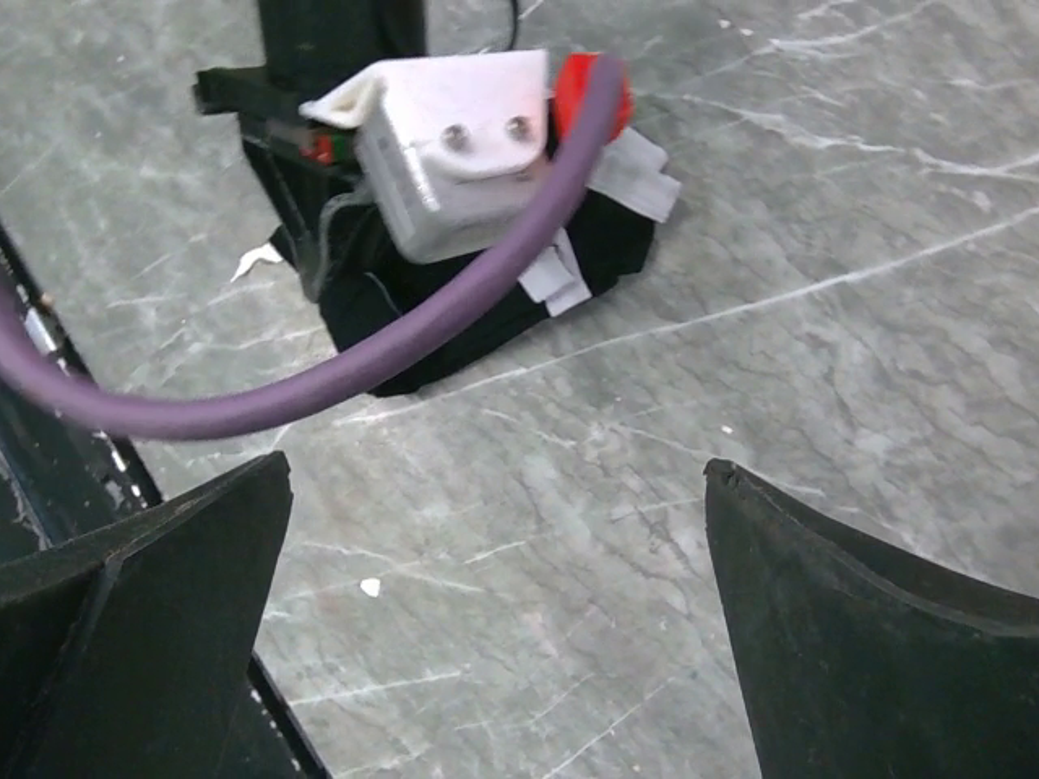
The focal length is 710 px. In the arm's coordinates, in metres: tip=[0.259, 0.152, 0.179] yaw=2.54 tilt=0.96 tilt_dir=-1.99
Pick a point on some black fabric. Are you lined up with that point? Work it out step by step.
Black fabric: pixel (383, 284)
Where the gripper would land, going straight down: (604, 453)
Error right in the picture ≈ -0.096 m
Error up in the picture ≈ 0.076 m
Picture right, in the arm's axes = (cos(yaw), sin(yaw)) = (cos(2.54), sin(2.54)) = (-0.824, 0.566)
Picture up, in the arm's axes = (-sin(yaw), cos(yaw)) = (-0.566, -0.824)
Move = error right * picture right + error up * picture up = -0.096 * (-0.824, 0.566) + 0.076 * (-0.566, -0.824) = (0.036, -0.117) m
New position = tip + move = (0.259, 0.152) + (0.036, -0.117) = (0.295, 0.035) m
Length of the move = sqrt(0.036^2 + (-0.117)^2) = 0.122 m
Lined up (within 0.02 m)? 0.122 >= 0.02, so no
